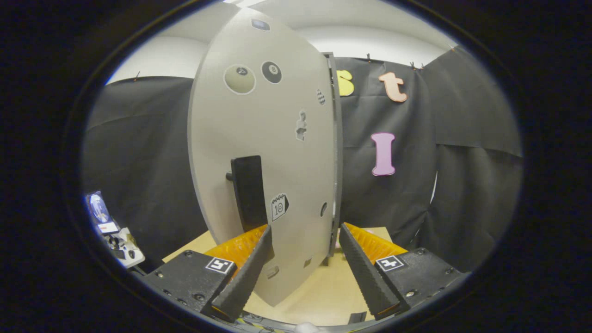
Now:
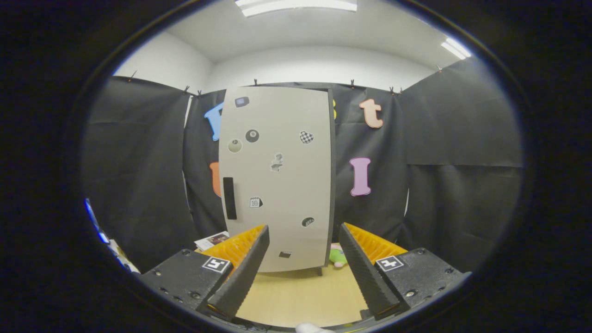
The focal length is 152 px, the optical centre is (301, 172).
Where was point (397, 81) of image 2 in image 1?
[416, 55]
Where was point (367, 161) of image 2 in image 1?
[391, 137]
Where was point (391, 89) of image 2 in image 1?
[412, 64]
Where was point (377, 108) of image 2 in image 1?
[399, 82]
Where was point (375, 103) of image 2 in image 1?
[396, 76]
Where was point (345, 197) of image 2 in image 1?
[366, 176]
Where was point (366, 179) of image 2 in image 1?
[389, 158]
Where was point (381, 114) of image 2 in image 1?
[404, 87]
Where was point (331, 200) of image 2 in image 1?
[337, 178]
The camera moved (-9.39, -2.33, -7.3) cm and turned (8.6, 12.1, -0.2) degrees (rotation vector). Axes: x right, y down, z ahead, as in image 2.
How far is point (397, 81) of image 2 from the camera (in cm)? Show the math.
Same point in image 1: (416, 55)
Lens distortion: too large to triangulate
Depth by eye ≈ 100.4 cm
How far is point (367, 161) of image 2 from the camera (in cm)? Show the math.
Same point in image 1: (391, 137)
Lens distortion: too large to triangulate
Depth by eye ≈ 104.9 cm
